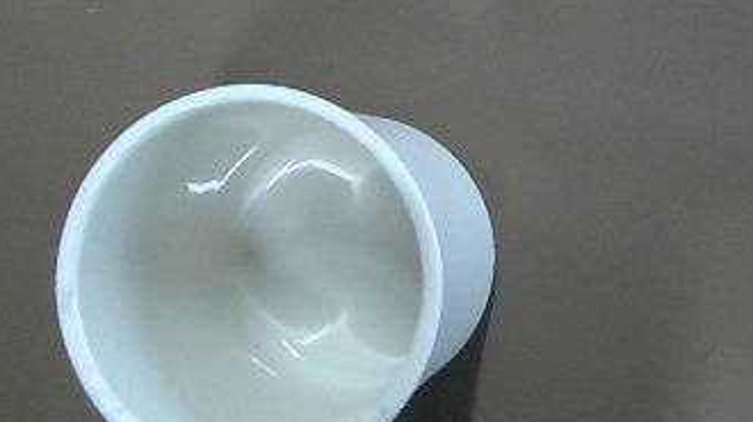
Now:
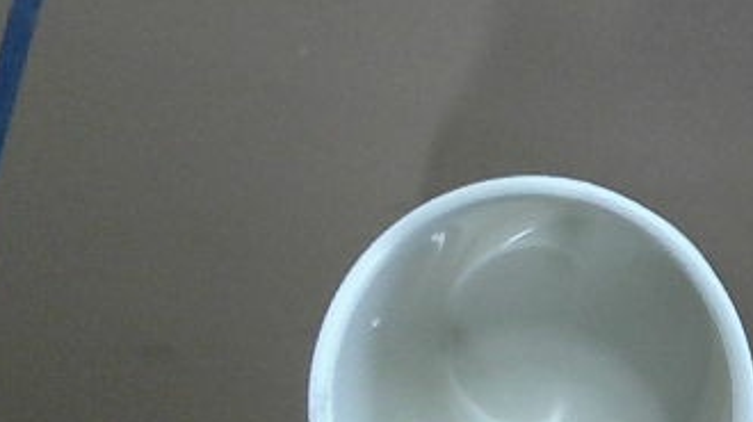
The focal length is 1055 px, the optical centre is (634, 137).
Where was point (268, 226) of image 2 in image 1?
[71, 173]
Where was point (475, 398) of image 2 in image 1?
[270, 310]
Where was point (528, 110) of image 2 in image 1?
[297, 46]
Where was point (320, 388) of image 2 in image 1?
[65, 287]
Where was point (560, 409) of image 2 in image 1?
[346, 312]
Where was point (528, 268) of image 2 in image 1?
[308, 189]
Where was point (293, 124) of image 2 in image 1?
[86, 77]
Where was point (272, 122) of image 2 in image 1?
[67, 77]
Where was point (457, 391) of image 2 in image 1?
[252, 305]
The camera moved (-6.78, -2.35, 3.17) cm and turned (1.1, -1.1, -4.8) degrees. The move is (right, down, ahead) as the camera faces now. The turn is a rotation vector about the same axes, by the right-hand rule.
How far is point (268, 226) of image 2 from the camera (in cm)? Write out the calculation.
Same point in image 1: (71, 173)
Lens distortion: small
Corrected for the turn = (71, 173) rotated by (-1.1, 1.1, 4.8) degrees = (95, 147)
Parallax in x = 95 - 268 = -173 px
Pixels from centre = 95 - 634 = -539 px
Depth = (focal length * move right - pixels from centre * move ahead) / parallax = (1055 * (-6.78) - (-539) * 3.17) / (-173) = (-7152.9 - (-1708.63)) / (-173) = -5444.27 / (-173) = 31.5 cm
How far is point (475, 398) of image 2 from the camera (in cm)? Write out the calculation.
Same point in image 1: (270, 310)
Lens distortion: small
Corrected for the turn = (270, 310) rotated by (-1.1, 1.1, 4.8) degrees = (277, 299)
Parallax in x = 277 - 475 = -198 px
Pixels from centre = 277 - 634 = -357 px
Depth = (focal length * move right - pixels from centre * move ahead) / parallax = (1055 * (-6.78) - (-357) * 3.17) / (-198) = (-7152.9 - (-1131.69)) / (-198) = -6021.21 / (-198) = 30.4 cm
